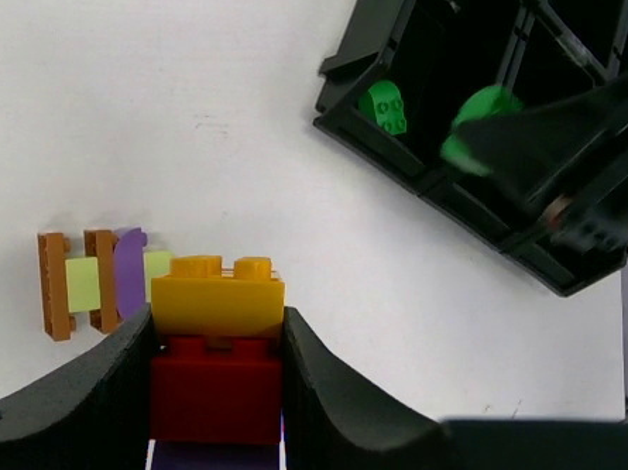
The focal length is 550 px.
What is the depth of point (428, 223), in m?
0.52
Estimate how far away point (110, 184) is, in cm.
36.7
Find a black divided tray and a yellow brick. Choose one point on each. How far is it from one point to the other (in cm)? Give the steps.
Black divided tray: at (545, 24), depth ≈ 46.7 cm
Yellow brick: at (203, 299), depth ≈ 13.0 cm
Difference in the image plane ≈ 33.7 cm
Depth difference = 46.7 − 13.0 = 33.7 cm
Distance = √(difference in the image plane² + depth difference²) = √(33.7² + 33.7²) = 47.7 cm
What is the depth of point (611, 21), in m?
0.52
